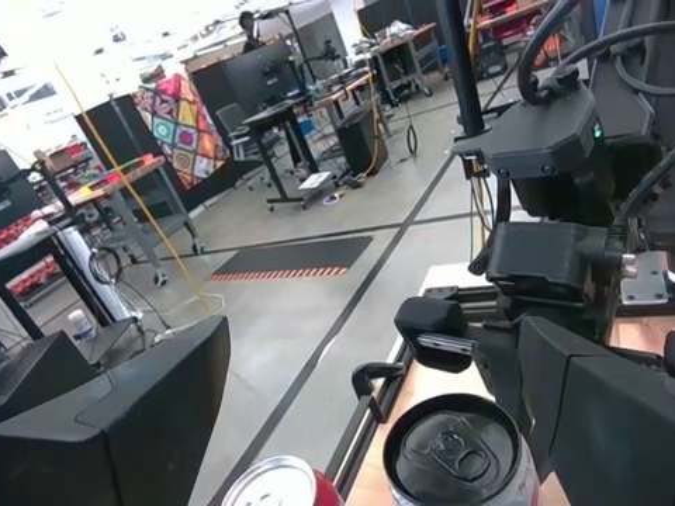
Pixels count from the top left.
Q1. Quick one: the surface at (x=657, y=413) or the surface at (x=179, y=269), which is farther out from the camera?
A1. surface at (x=179, y=269)

Q2. depth from camera for the surface at (x=391, y=73)
Use meters.
A2. 5.56

Q3. Is it more than 4 m from the camera to the surface at (x=348, y=319)? Yes or no?
A3. No

Q4. If you measured straight from the surface at (x=100, y=276) to the surface at (x=657, y=413) with a ruler, what would you get? Use meters.
A4. 3.55

